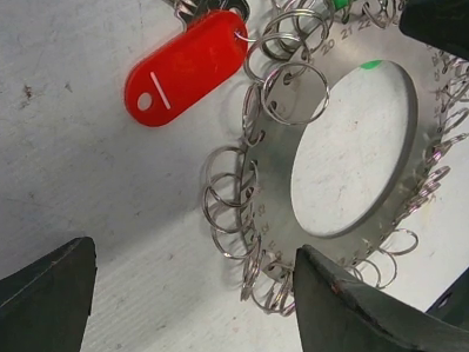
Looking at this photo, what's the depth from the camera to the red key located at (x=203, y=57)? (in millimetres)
~148 mm
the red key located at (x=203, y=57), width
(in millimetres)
~21 mm
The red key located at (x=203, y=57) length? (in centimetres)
~4.9 cm
